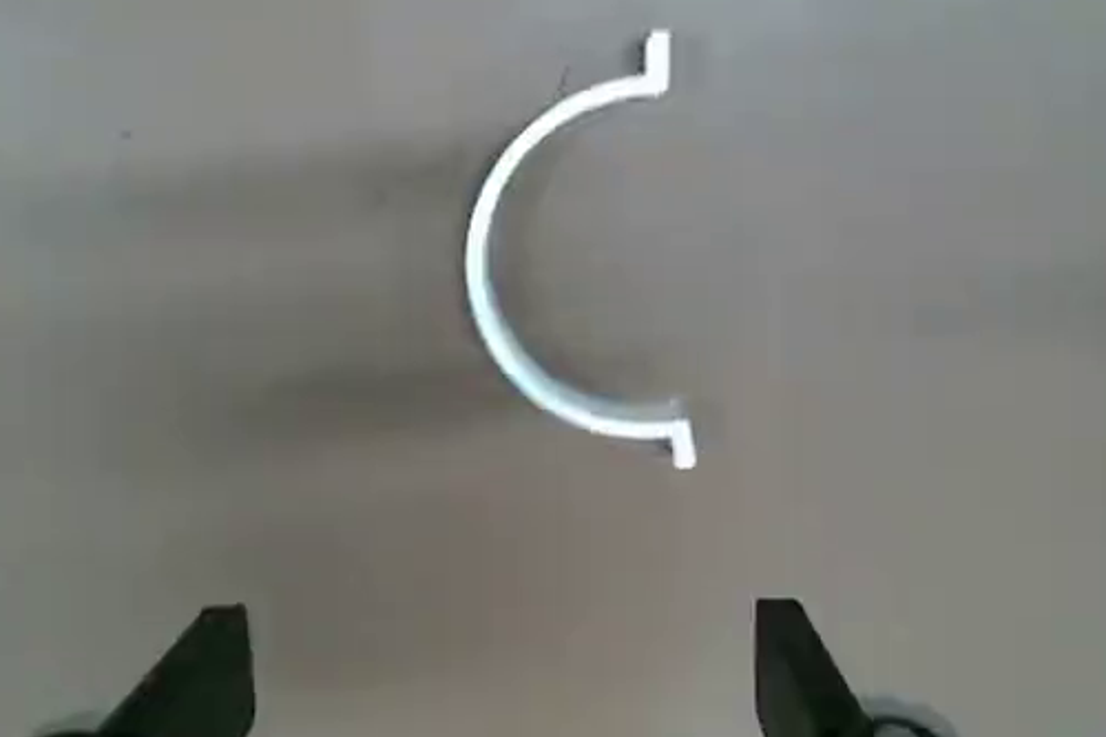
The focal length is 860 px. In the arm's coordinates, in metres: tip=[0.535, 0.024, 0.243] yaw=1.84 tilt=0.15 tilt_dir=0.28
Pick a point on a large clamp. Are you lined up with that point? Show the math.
Large clamp: at (481, 264)
Where the gripper would land: (539, 289)
Error right in the picture ≈ -0.025 m
Error up in the picture ≈ 0.014 m
Picture right, in the arm's axes = (cos(yaw), sin(yaw)) = (cos(1.84), sin(1.84)) = (-0.266, 0.964)
Picture up, in the arm's axes = (-sin(yaw), cos(yaw)) = (-0.964, -0.266)
Move = error right · picture right + error up · picture up = -0.025 · (-0.266, 0.964) + 0.014 · (-0.964, -0.266) = (-0.007, -0.028) m
Goal = tip + move = (0.535, 0.024) + (-0.007, -0.028) = (0.528, -0.004) m
Length of the move = √((-0.007)² + (-0.028)²) = 0.029 m
Lined up (within 0.02 m)? 0.029 ≥ 0.02, so no
